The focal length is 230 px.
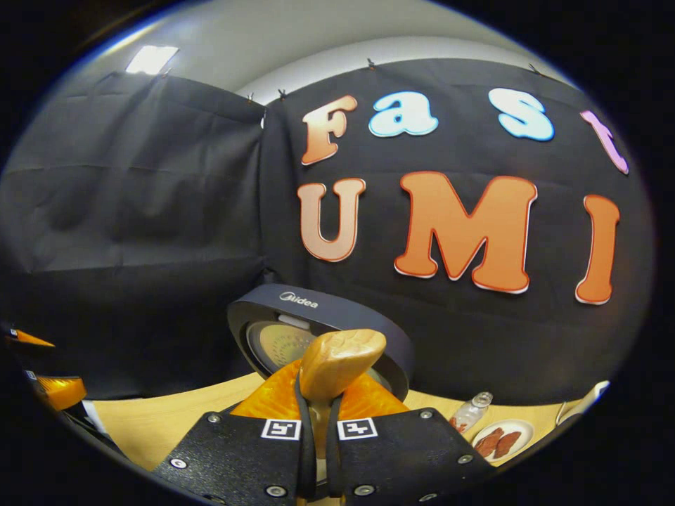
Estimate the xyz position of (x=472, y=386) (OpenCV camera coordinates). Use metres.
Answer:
(0.386, 0.408, 0.431)

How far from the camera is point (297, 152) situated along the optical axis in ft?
2.664

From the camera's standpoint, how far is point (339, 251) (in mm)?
697

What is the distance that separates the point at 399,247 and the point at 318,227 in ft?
0.951

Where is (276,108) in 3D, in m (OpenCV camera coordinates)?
(-0.279, -0.821, 0.877)

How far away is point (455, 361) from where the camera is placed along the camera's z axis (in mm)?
478

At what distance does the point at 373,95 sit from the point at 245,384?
1.180m

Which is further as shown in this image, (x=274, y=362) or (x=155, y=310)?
(x=155, y=310)

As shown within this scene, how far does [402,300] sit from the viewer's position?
57.9cm

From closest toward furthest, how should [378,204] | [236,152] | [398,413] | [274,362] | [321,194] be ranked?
[398,413] < [274,362] < [378,204] < [321,194] < [236,152]

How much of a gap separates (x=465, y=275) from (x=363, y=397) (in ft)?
1.629

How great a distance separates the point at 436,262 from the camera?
0.527 m

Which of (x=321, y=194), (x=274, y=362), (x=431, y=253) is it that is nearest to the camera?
(x=274, y=362)

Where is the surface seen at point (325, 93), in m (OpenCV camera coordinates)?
(-0.030, -0.763, 0.721)

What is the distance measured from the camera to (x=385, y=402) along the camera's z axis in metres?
0.084

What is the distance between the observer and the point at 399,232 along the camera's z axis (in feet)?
1.913

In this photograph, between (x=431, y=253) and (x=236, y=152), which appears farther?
(x=236, y=152)

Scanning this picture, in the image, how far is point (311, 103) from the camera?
768mm

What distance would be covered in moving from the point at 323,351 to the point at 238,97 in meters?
1.277

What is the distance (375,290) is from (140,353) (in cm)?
98.9

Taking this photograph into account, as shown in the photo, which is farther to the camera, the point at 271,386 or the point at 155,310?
the point at 155,310

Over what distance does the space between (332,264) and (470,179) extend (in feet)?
1.638

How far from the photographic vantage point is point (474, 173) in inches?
18.08
